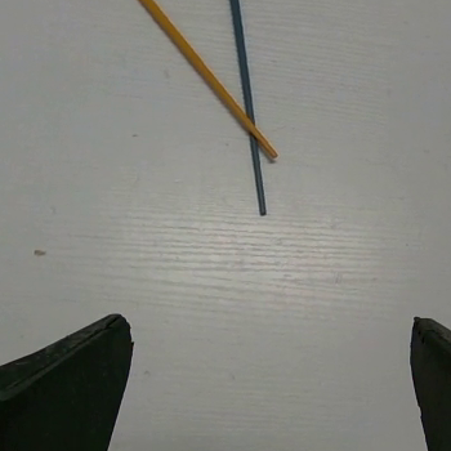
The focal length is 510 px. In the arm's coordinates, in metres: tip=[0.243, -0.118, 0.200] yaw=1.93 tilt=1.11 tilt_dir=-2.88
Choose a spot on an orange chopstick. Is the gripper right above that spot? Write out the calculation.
Orange chopstick: at (211, 79)
Where the gripper would land: (225, 357)
Offset right in the picture ≈ -0.015 m
Offset up in the picture ≈ 0.195 m
Picture right, in the arm's axes = (cos(yaw), sin(yaw)) = (cos(1.93), sin(1.93)) = (-0.352, 0.936)
Picture up, in the arm's axes = (-sin(yaw), cos(yaw)) = (-0.936, -0.352)
Move = offset right × picture right + offset up × picture up = -0.015 × (-0.352, 0.936) + 0.195 × (-0.936, -0.352) = (-0.177, -0.083) m
Target = tip + move = (0.243, -0.118) + (-0.177, -0.083) = (0.066, -0.201) m
Distance to move = √((-0.177)² + (-0.083)²) = 0.195 m
Lined up (within 0.02 m)? 0.195 ≥ 0.02, so no
